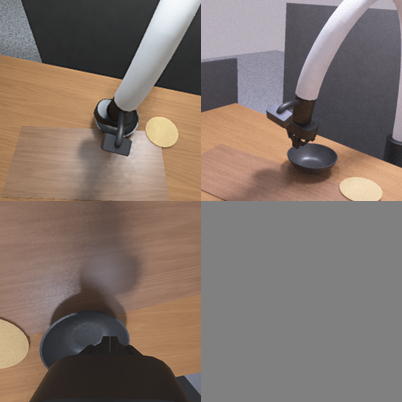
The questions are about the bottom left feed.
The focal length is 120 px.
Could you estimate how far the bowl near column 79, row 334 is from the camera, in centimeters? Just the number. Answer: 21.5
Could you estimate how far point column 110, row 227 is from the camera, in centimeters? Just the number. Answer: 16.1
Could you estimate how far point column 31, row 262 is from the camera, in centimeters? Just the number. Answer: 16.5
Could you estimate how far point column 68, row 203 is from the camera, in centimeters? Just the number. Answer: 14.6
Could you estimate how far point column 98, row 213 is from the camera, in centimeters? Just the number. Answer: 15.3
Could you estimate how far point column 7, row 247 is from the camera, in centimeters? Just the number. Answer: 15.5
